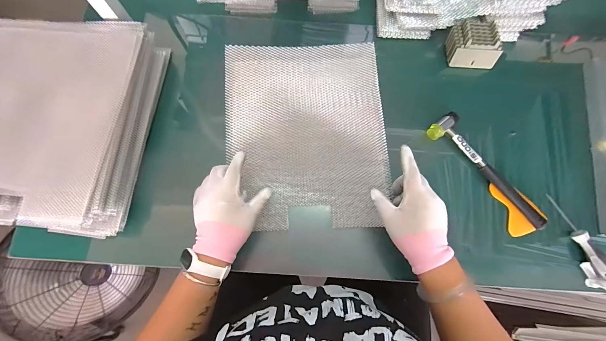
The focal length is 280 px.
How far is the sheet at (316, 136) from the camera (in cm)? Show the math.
Opposite edges: (286, 47), (286, 229)
Actual span ≈ 31.7 cm
Span in pixels = 229 - 47 = 182 px
Depth = focal length × actual span / span in pixels = 280 × 31.7 / 182 = 48.8 cm
